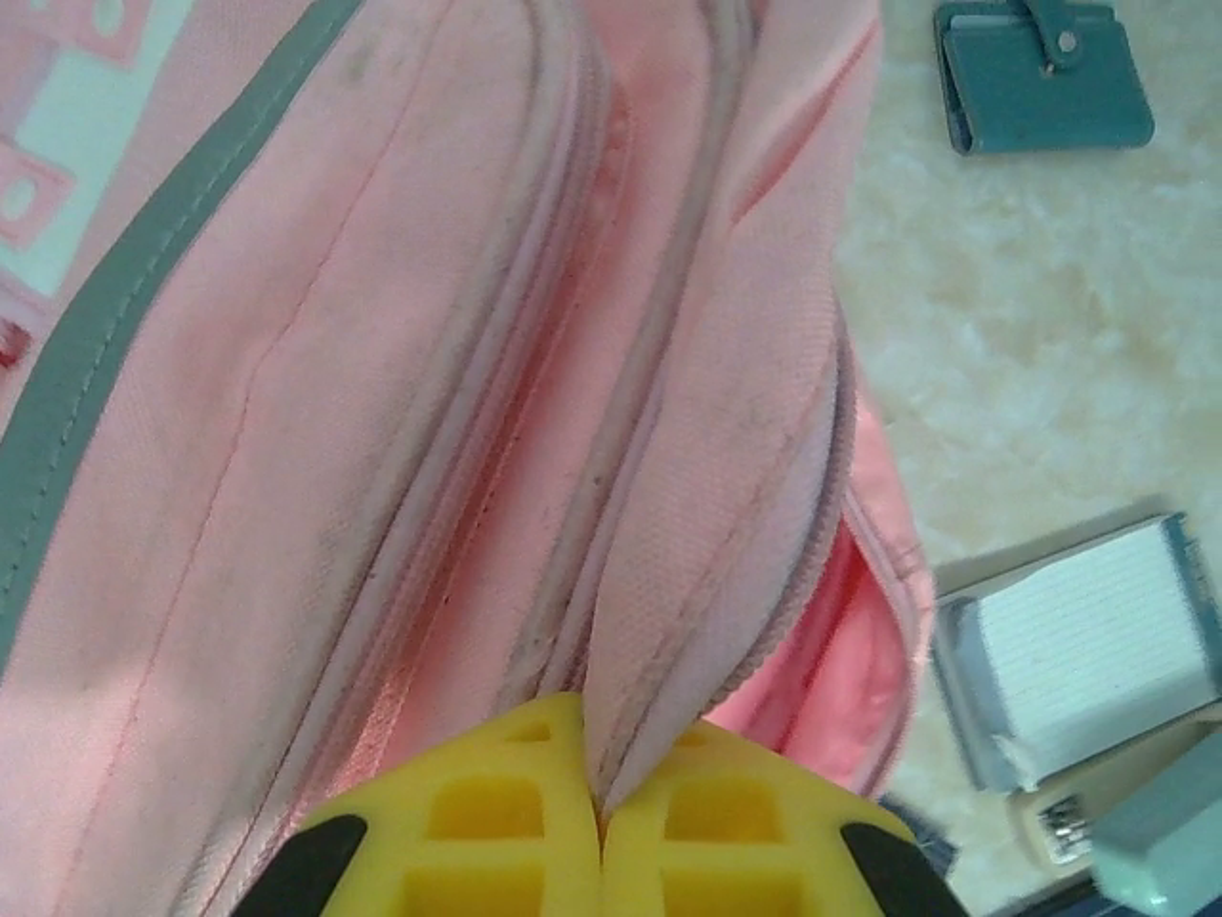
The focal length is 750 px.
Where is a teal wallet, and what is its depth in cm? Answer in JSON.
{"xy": [1041, 75], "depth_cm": 38.0}
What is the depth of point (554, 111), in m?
0.10
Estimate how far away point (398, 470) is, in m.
0.10
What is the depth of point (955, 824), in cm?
35.0
